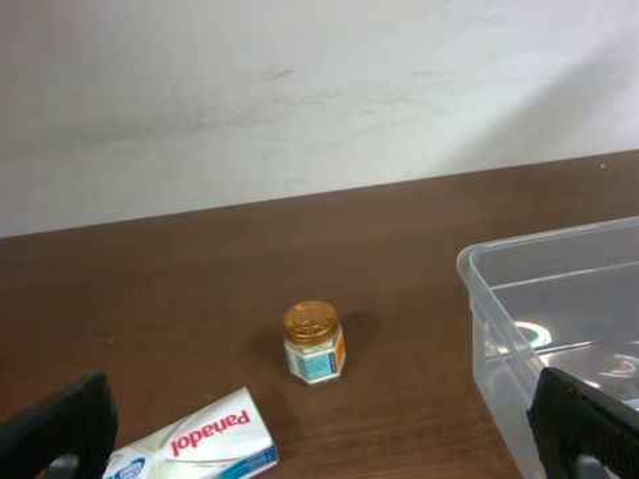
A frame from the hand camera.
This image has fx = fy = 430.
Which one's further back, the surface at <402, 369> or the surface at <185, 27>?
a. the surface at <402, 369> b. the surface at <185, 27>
b. the surface at <185, 27>
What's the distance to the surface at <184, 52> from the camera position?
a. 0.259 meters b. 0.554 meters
b. 0.554 meters
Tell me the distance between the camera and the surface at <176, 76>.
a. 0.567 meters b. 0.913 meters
a. 0.567 meters
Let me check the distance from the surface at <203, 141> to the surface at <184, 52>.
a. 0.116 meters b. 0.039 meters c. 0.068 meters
a. 0.116 meters
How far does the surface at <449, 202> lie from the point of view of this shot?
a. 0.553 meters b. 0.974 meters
a. 0.553 meters
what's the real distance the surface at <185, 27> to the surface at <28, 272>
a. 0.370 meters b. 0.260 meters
a. 0.370 meters
